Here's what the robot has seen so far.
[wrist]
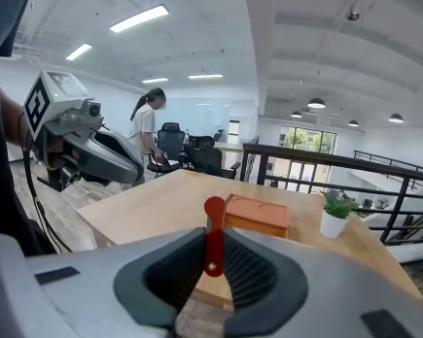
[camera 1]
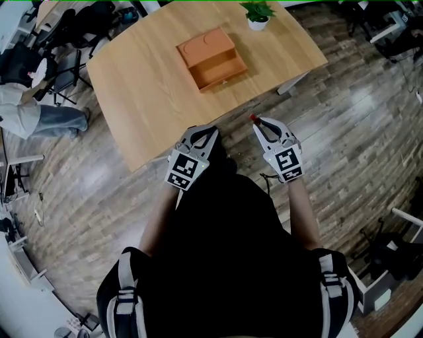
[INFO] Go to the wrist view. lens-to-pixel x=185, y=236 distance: 0.10 m
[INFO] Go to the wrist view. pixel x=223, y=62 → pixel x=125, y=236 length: 5.41 m
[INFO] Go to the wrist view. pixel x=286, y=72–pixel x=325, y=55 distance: 1.38 m
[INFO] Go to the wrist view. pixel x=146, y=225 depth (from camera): 0.48 m
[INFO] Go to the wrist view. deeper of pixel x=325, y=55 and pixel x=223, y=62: pixel x=223, y=62
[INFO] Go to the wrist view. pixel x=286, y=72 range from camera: 3.88 m
